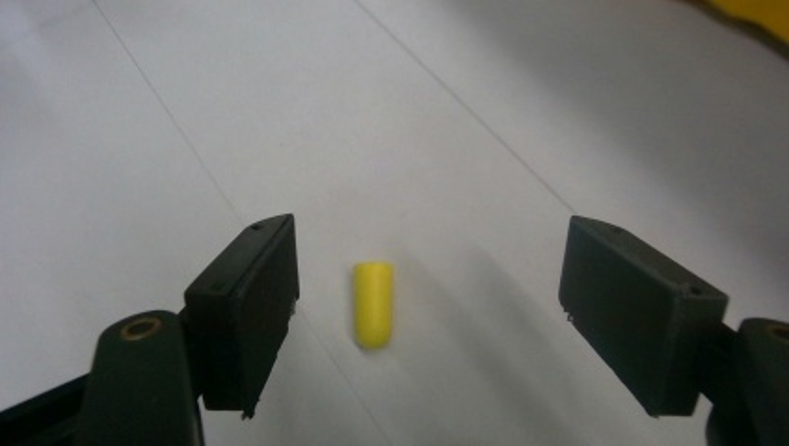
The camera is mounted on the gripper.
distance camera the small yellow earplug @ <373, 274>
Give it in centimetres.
Approximately 12.0 cm
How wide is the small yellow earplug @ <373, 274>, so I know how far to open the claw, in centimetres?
Approximately 1.0 cm
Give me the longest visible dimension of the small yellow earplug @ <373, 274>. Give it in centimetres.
Approximately 2.5 cm
